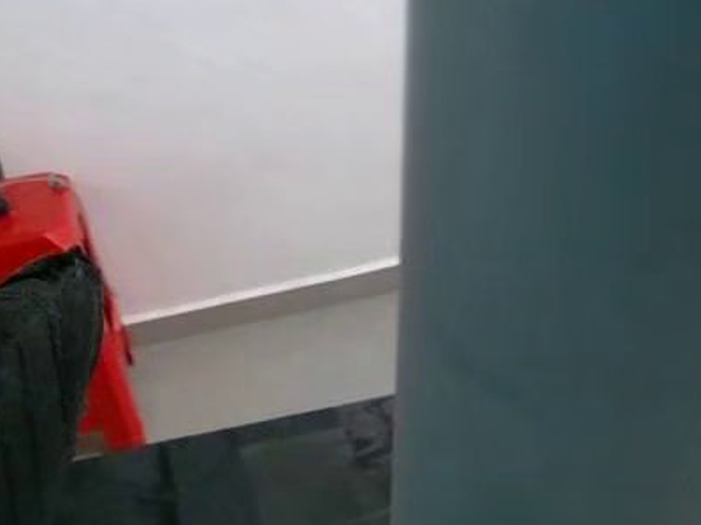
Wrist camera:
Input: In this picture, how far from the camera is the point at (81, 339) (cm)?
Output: 9.1
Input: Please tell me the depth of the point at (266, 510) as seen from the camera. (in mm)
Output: 305
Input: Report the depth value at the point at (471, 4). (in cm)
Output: 7.1
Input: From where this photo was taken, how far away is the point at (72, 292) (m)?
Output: 0.091
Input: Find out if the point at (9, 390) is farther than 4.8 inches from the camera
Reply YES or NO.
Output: NO
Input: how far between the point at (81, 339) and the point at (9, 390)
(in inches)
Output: 0.8
